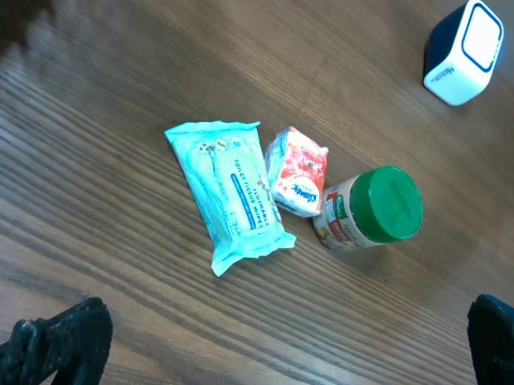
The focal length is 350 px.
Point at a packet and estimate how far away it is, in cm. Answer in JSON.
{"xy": [296, 156], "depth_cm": 31.8}
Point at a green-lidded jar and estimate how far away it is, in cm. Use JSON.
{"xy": [369, 217], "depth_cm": 28.5}
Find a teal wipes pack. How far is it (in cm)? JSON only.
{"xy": [217, 148], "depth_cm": 28.4}
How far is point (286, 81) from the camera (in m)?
0.381
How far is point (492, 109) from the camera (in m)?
0.628
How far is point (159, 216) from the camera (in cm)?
27.4
